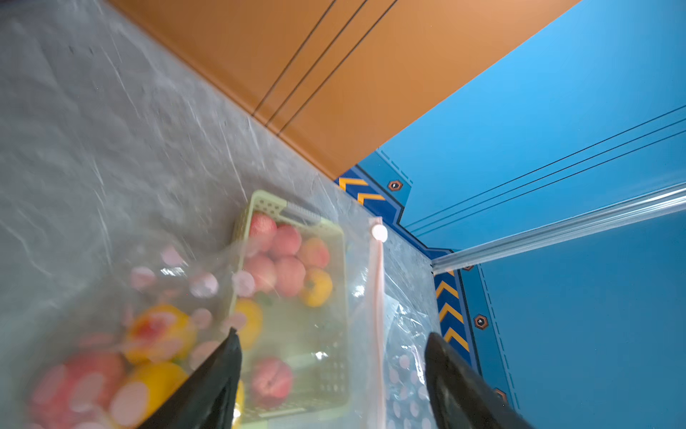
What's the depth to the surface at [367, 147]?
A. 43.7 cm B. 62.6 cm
B
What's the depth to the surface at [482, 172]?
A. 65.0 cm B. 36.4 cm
A
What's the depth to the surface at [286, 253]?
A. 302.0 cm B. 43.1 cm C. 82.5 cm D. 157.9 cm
B
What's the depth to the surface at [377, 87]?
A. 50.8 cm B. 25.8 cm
A
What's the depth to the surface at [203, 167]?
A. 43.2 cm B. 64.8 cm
A
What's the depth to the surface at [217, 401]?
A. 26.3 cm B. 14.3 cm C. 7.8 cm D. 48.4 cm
C
